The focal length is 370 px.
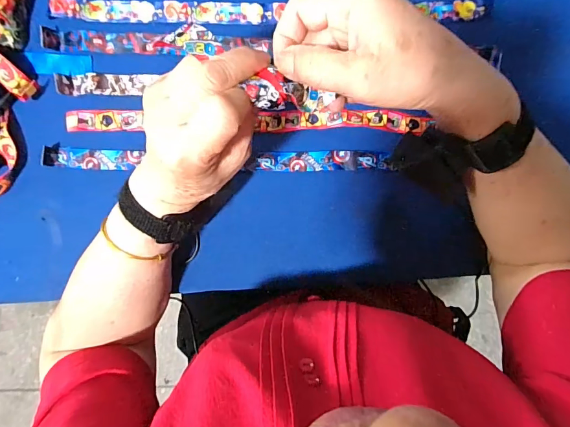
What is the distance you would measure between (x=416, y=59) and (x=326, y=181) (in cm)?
19.5

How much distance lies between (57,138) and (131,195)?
0.152 meters

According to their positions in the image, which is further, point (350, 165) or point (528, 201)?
point (350, 165)

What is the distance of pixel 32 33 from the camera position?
37.9 centimetres

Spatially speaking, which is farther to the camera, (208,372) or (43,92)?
(43,92)

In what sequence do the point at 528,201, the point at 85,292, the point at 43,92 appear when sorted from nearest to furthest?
the point at 528,201, the point at 85,292, the point at 43,92

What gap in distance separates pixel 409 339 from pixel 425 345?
1.2 centimetres

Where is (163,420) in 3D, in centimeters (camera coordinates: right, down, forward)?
(-8.6, 14.7, 26.6)

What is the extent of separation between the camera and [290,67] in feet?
0.790

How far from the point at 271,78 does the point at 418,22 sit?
95 mm

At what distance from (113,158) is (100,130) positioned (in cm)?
3.1

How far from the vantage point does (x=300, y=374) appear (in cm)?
27.9

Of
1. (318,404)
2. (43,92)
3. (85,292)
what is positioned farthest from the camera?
(43,92)

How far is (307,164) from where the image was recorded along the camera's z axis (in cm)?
39.3

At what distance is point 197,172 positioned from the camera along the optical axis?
0.246 metres

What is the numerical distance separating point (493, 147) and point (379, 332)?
163mm

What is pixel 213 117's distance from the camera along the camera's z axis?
0.715ft

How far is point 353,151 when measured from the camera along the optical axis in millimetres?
393

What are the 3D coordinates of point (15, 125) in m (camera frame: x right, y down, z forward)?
(-0.272, -0.089, 0.384)

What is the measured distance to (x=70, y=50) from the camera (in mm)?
380

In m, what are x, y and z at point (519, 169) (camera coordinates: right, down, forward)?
(0.176, -0.033, 0.272)

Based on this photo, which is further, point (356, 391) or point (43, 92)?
point (43, 92)

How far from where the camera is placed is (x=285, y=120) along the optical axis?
15.33 inches
